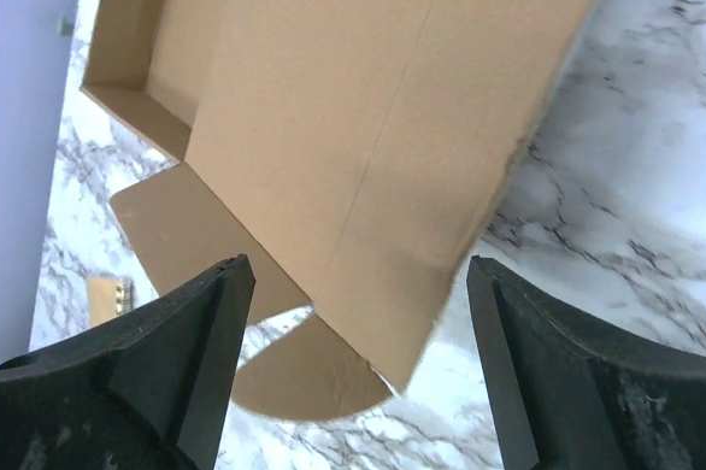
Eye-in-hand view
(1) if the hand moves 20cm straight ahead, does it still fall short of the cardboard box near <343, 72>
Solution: no
